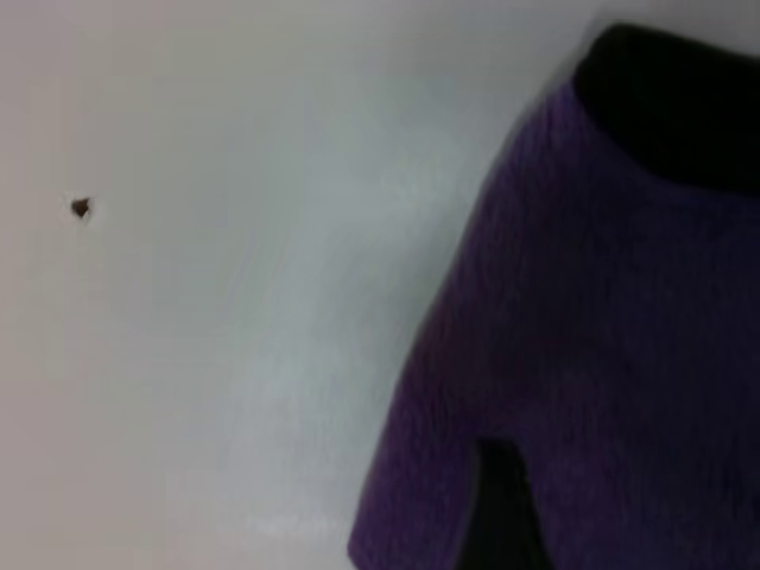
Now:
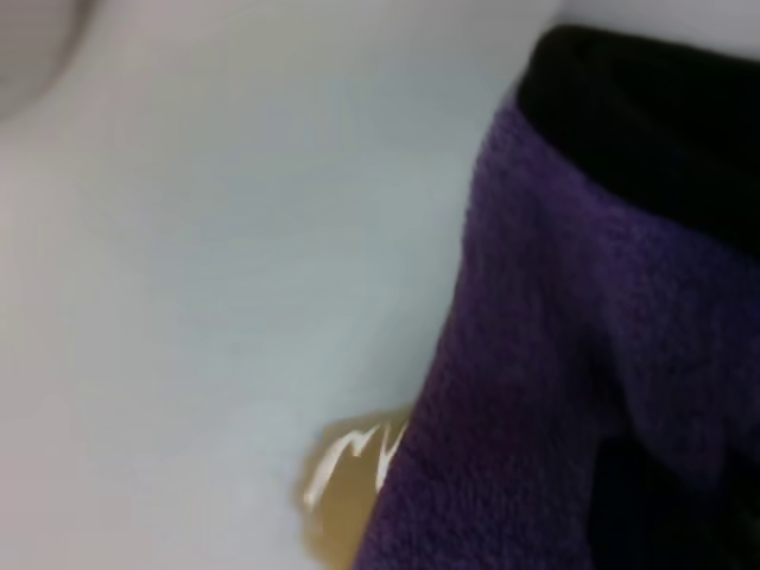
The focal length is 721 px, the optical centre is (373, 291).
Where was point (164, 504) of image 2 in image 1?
out of view
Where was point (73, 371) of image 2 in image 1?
out of view
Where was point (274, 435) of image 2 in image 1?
out of view
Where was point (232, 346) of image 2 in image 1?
out of view
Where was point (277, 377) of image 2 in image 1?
out of view
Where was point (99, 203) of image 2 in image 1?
out of view
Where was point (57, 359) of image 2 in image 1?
out of view
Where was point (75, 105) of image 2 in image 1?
out of view
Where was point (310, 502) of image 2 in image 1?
out of view
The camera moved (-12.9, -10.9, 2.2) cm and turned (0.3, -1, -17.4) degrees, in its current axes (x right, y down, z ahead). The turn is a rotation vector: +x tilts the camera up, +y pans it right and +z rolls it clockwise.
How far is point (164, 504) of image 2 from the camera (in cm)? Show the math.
Match in image 1: out of view, so can't triangulate
Estimated depth ~ 14.6 cm
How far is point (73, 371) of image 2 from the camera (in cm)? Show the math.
Match in image 1: out of view, so can't triangulate
Estimated depth ~ 14.2 cm
